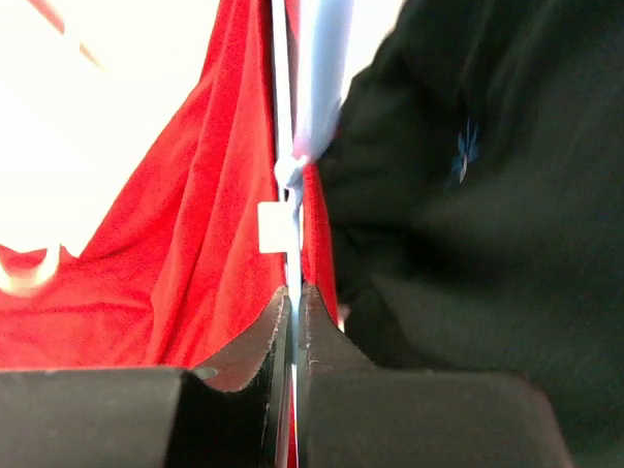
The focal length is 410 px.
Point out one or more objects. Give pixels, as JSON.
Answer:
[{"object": "t-shirt", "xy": [208, 207]}, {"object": "hanger", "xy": [316, 83]}]

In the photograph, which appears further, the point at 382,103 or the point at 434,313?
the point at 382,103

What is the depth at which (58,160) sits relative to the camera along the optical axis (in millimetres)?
514

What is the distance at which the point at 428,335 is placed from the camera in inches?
6.93

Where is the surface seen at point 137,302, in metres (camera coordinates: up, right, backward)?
(-0.076, -0.195, -0.455)

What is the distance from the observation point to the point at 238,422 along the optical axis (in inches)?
1.94

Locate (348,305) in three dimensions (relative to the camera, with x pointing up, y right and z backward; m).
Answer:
(-0.064, 0.033, -0.366)

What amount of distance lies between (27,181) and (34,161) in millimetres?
27

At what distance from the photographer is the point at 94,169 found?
50.3cm

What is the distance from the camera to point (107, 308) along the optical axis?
463mm

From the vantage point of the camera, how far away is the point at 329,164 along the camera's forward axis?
401mm

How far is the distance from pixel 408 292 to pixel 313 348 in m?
0.136

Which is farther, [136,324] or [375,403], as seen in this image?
[136,324]

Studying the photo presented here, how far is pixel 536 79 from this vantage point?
0.142 metres

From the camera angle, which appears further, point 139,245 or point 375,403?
point 139,245

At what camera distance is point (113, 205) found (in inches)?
17.81

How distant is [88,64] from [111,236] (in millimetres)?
181

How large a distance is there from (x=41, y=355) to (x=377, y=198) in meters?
0.412
